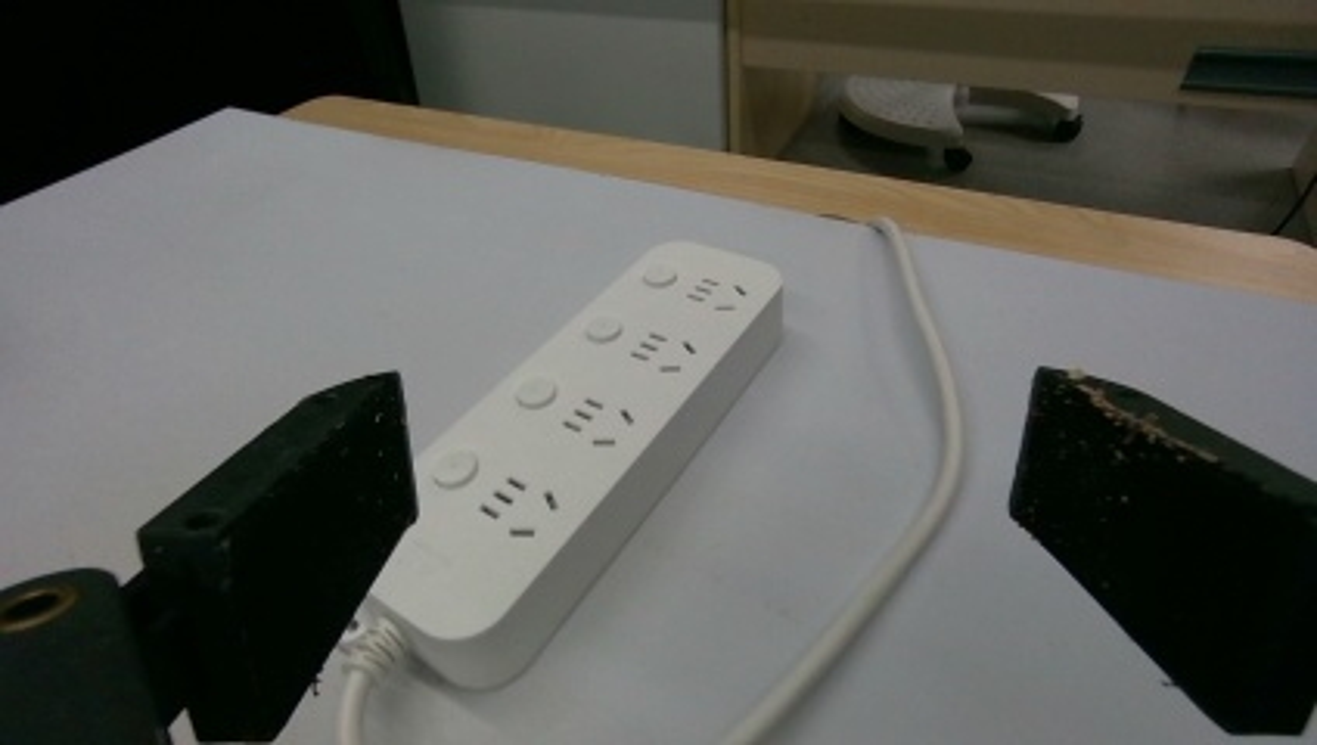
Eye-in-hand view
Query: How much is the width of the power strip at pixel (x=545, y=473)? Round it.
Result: About 3 inches.
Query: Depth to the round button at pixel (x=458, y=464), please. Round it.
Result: Depth: 9 inches.
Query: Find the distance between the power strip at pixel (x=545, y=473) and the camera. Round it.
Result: Its depth is about 9 inches.
